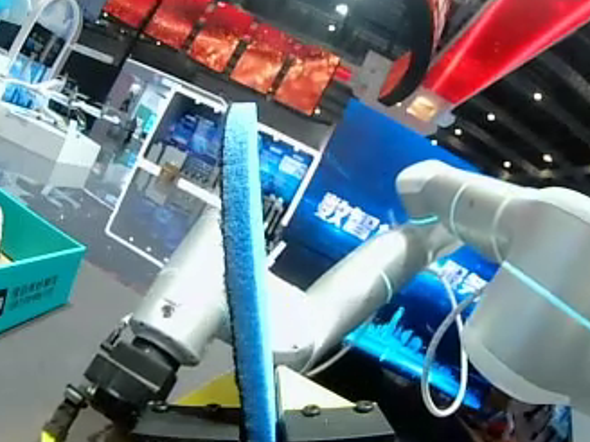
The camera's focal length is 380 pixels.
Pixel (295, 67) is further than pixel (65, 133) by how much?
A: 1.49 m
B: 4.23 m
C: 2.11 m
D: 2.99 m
C
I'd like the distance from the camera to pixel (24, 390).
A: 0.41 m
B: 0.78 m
A
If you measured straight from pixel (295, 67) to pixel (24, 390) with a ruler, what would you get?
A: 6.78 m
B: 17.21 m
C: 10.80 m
A
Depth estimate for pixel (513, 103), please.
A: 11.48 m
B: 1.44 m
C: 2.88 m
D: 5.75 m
D
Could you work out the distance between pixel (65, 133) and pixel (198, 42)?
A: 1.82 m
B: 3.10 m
B
